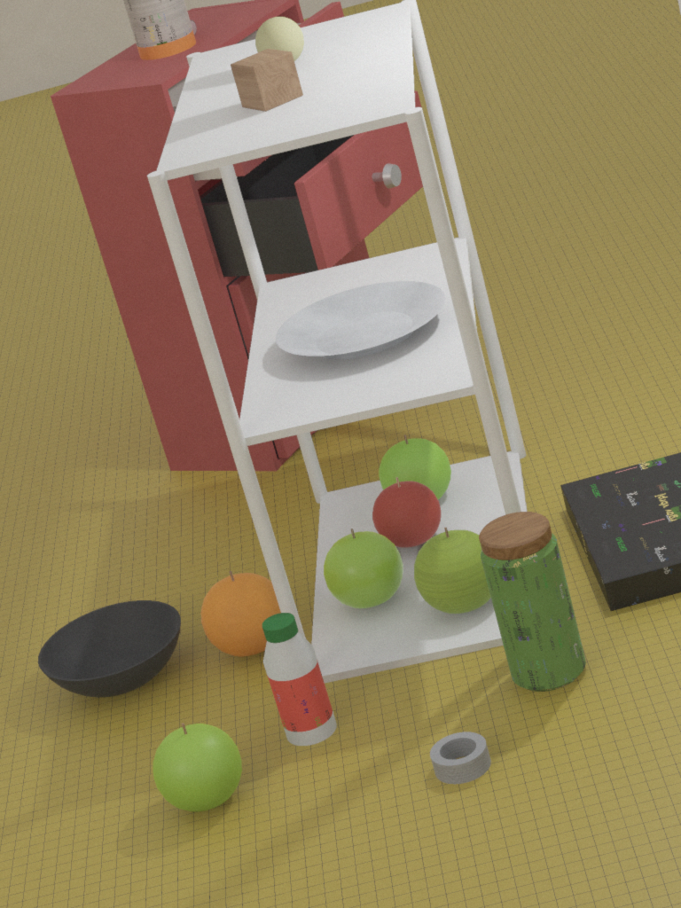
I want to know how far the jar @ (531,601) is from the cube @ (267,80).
Approximately 0.5 m
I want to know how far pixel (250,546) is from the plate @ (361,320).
Approximately 0.3 m
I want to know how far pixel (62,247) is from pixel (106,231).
Approximately 1.1 m
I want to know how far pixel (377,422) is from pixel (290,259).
Approximately 0.3 m
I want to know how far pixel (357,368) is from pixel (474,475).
Approximately 0.4 m
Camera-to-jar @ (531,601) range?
Approximately 1.8 m
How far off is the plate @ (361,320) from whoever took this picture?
Approximately 2.1 m
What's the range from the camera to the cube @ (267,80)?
Approximately 1.9 m
